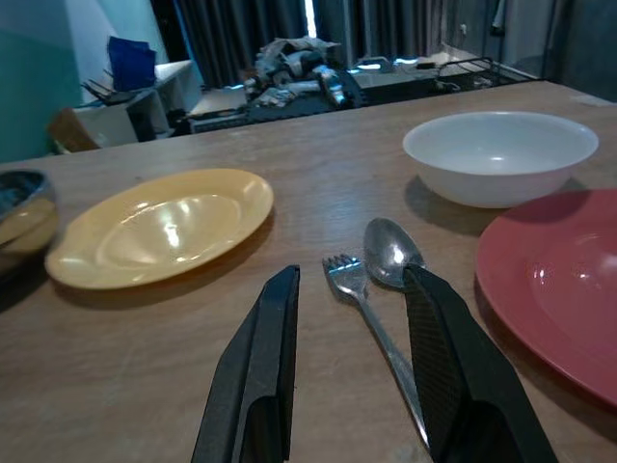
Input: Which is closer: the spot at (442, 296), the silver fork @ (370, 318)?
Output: spot at (442, 296)
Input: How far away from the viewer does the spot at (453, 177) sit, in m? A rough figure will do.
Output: 0.28
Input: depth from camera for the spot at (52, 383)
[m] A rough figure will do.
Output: 0.23
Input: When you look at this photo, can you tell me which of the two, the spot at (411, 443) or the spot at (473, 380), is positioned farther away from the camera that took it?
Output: spot at (411, 443)
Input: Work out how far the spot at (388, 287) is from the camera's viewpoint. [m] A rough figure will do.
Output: 0.25
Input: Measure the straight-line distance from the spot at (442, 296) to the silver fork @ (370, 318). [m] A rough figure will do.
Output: 0.14
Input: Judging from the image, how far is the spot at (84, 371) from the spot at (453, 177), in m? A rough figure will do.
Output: 0.27
